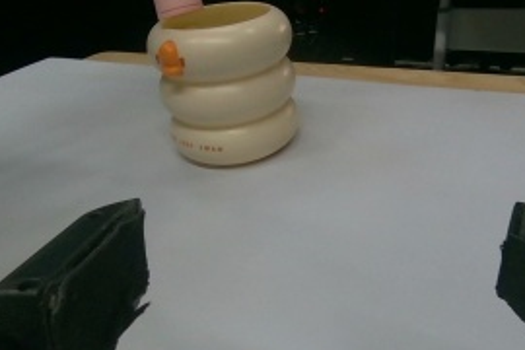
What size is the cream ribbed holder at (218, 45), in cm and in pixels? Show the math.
Physical span ≈ 9.4 cm
Edge pixels: (164, 101), (291, 66)
Span in the image = sqrt((291 - 164)^2 + (101 - 66)^2) = 132 px
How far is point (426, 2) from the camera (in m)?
1.546
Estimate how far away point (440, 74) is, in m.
0.473
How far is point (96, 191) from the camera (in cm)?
30.9
